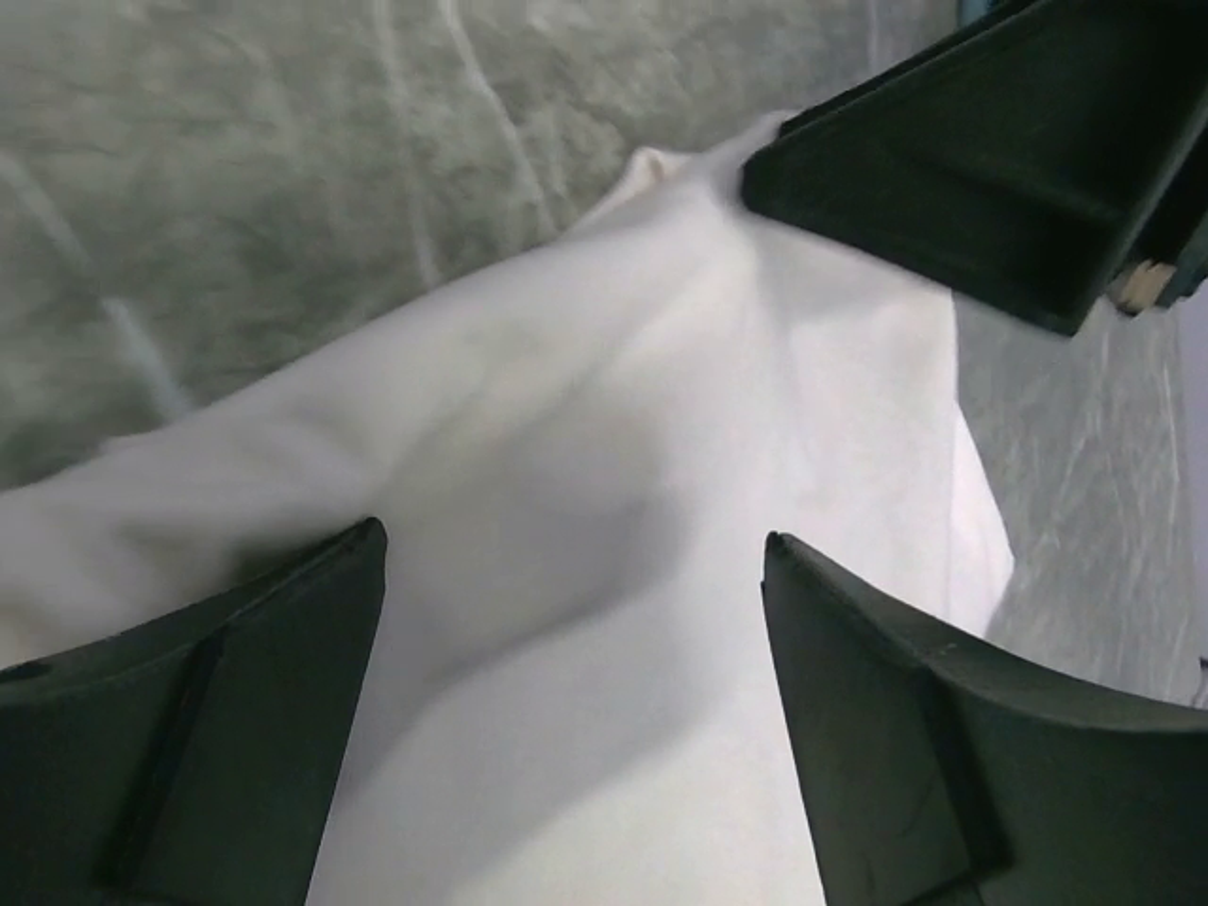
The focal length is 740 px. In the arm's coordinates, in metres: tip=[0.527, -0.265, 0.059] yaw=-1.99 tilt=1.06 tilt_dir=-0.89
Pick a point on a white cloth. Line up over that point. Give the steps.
White cloth: pixel (576, 433)
Spot straight below the gripper: (486, 532)
Error right in the image ≈ 0.024 m
Error up in the image ≈ 0.024 m
Image right, in the arm's axes = (cos(yaw), sin(yaw)) = (cos(-1.99), sin(-1.99)) = (-0.407, -0.913)
Image up, in the arm's axes = (-sin(yaw), cos(yaw)) = (0.913, -0.407)
Move = error right × image right + error up × image up = 0.024 × (-0.407, -0.913) + 0.024 × (0.913, -0.407) = (0.012, -0.032) m
New position = tip + move = (0.527, -0.265) + (0.012, -0.032) = (0.539, -0.297) m
Distance to move = √(0.012² + (-0.032)²) = 0.034 m
Lined up before the move (within 0.02 m)? 0.034 ≥ 0.02, so no
